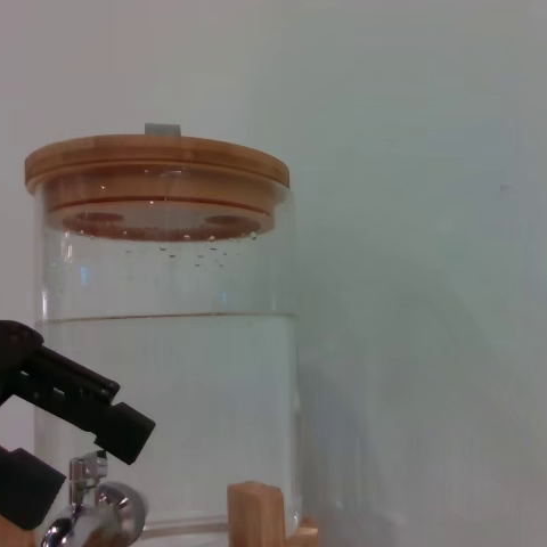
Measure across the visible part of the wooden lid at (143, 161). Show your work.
True size ~ 13.5 cm
Edges: (25, 165), (275, 158)
Apparent size = sqrt((275 - 25)**2 + (165 - 158)**2) = 250 px
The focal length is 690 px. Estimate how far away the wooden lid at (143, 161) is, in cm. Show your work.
Distance = focal length * true size / apparent size = 690 * 13.5 / 250 = 37.3 cm
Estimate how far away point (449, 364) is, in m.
0.47
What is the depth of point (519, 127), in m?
0.45
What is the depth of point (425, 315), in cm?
47.8
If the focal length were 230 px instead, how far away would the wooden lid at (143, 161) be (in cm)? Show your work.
Distance = focal length * true size / apparent size = 230 * 13.5 / 250 = 12.4 cm
